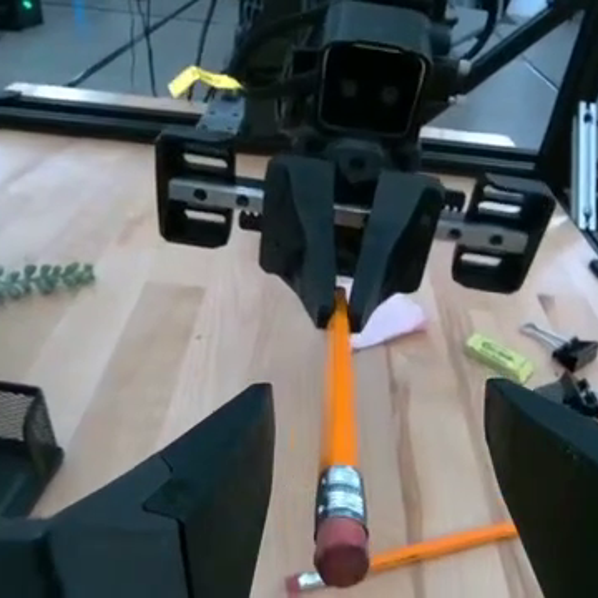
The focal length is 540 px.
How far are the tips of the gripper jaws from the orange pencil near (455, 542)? 20.0 centimeters.
